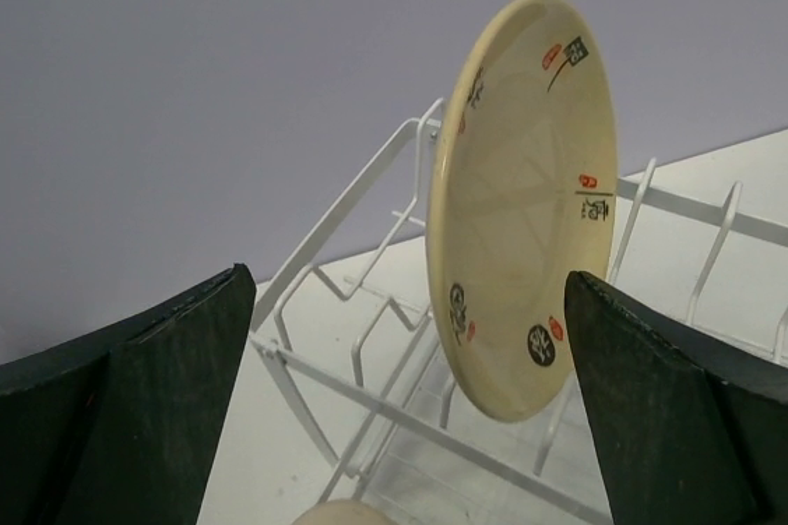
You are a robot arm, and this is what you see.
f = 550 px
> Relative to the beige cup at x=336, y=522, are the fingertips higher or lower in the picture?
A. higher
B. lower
A
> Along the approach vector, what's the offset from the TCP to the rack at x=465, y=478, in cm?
2.9 centimeters.
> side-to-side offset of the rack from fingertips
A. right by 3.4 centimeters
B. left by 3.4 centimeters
A
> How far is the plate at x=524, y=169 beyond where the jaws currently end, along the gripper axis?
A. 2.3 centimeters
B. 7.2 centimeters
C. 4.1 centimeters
B
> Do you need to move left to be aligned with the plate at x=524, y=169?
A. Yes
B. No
B
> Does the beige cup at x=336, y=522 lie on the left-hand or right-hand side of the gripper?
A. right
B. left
B
